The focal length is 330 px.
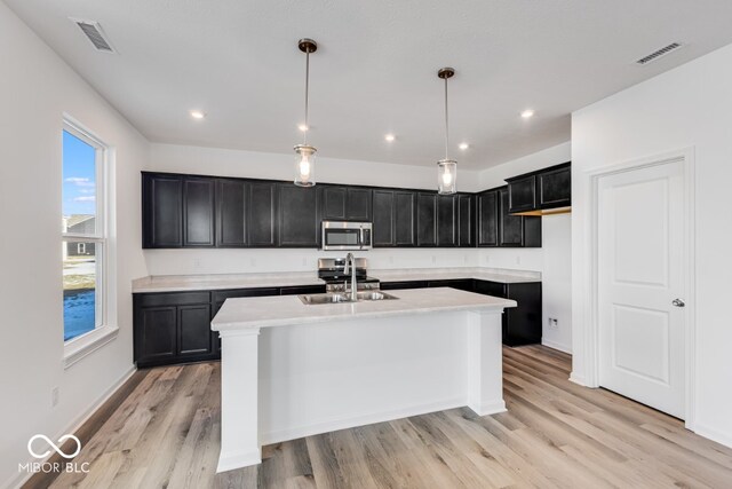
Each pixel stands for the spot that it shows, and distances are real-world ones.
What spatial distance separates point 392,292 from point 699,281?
2.40 m

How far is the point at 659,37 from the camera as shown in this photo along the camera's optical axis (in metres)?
2.20

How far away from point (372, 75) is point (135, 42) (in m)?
1.70

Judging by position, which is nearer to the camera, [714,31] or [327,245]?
[714,31]

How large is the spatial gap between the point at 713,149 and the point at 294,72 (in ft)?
10.6

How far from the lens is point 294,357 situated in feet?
7.92

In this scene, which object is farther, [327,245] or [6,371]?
[327,245]

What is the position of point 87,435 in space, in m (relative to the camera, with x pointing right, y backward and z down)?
(-2.08, -2.45, 1.43)

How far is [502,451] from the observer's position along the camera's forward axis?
2234 millimetres

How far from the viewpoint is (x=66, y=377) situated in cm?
246

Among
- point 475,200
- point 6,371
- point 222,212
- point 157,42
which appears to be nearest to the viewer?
point 6,371

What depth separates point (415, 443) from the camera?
2.33 m

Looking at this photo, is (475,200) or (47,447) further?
(475,200)

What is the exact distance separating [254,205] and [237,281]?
1.07 metres

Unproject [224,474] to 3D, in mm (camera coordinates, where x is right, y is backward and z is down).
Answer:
(-868, -2012, 1412)

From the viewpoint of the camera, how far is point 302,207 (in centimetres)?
477

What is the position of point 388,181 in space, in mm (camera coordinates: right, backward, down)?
(380, -5586, -1073)

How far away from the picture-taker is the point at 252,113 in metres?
3.48

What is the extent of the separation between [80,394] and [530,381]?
160 inches

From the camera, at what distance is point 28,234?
6.79ft

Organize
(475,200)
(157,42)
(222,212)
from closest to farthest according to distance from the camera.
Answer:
(157,42), (222,212), (475,200)

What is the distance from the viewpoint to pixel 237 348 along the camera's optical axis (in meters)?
2.09

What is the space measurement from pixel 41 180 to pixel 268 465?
2.43 m
